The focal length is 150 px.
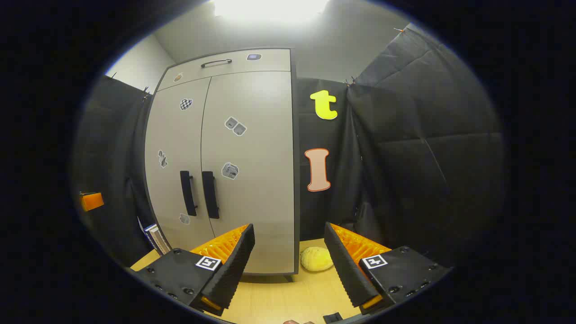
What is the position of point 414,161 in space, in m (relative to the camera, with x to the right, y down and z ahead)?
(0.491, -0.018, 0.417)

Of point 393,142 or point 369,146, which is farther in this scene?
point 369,146

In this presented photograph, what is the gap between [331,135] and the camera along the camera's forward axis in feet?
3.044

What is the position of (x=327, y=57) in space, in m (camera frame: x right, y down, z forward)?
(0.343, -1.113, 0.944)

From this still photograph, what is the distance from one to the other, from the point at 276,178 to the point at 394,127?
1.909 feet

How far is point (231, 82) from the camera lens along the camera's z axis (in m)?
0.326

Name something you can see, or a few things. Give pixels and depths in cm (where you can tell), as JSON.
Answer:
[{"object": "thin bar handle", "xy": [216, 62]}, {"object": "wooden floor", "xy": [279, 292]}, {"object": "tall pale double-door shoe cabinet", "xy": [243, 180], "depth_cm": 34.8}]

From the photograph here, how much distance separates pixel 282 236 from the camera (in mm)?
368

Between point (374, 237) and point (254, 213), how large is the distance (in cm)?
83.9

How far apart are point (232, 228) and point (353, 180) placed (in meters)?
0.832

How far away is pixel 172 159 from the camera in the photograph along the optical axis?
12.88 inches

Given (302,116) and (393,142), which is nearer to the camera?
(393,142)

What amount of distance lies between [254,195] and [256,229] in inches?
4.44

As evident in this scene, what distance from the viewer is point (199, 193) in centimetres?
34.1

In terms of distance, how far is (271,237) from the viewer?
1.201 feet

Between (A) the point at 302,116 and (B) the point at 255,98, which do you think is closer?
(B) the point at 255,98

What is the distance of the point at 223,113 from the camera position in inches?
13.07

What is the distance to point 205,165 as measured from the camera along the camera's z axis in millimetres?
338
